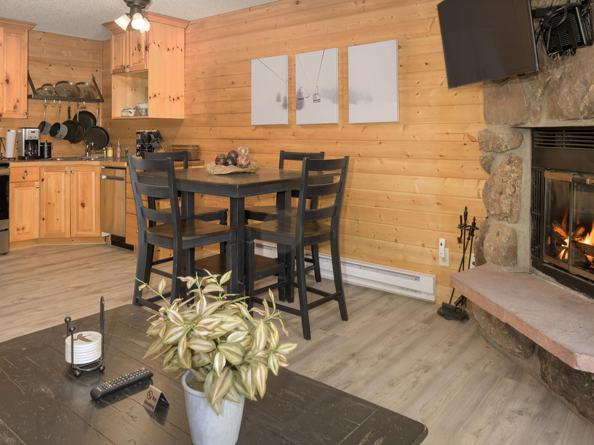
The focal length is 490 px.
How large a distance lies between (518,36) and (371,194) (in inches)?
68.7

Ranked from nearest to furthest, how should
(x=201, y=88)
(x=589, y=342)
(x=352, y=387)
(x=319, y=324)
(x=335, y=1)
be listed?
(x=589, y=342) → (x=352, y=387) → (x=319, y=324) → (x=335, y=1) → (x=201, y=88)

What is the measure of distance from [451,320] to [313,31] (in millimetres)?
2495

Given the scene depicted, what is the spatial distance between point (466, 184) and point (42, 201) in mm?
4130

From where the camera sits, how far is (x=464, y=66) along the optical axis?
2.82m

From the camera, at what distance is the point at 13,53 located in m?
4.85

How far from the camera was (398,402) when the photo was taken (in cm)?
221

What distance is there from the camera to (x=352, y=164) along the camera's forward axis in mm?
3878

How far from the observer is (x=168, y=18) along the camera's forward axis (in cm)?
470

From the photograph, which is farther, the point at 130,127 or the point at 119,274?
the point at 130,127

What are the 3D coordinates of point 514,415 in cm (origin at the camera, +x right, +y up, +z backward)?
(90, -80, -214)

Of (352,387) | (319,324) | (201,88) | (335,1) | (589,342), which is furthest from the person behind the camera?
(201,88)

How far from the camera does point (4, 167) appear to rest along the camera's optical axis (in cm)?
457

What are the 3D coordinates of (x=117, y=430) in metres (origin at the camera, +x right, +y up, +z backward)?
(-0.41, -0.47, -1.12)

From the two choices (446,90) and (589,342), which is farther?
(446,90)

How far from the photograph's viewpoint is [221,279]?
1.11 meters

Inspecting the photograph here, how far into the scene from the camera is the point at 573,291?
2.39m

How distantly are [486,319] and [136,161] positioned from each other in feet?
7.15

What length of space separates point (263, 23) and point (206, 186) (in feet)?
7.27

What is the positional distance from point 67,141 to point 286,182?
3896 millimetres

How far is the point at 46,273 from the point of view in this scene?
4.11m

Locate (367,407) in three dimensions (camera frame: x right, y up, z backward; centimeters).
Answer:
(17, -46, -126)

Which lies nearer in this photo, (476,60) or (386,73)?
(476,60)
